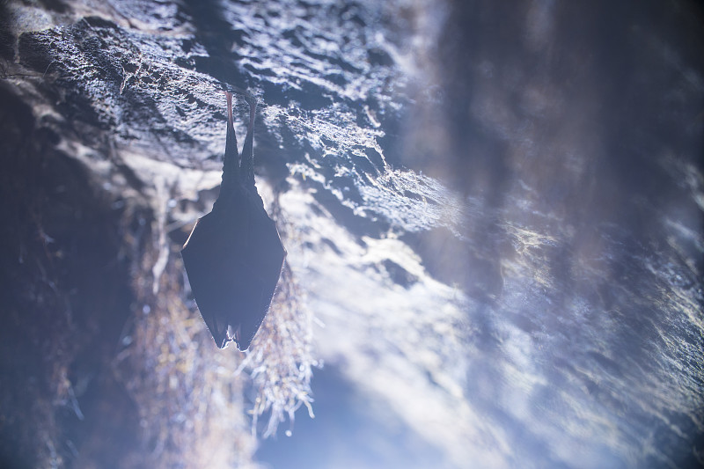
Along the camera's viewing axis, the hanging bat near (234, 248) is 5.7 in out.
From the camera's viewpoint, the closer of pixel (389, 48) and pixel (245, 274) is pixel (389, 48).
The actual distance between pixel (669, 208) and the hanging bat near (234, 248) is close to 5.2 in.
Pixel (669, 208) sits 4.1 in from the camera.
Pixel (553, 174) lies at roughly 4.4 in from the camera.
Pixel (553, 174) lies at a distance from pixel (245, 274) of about 4.2 in.
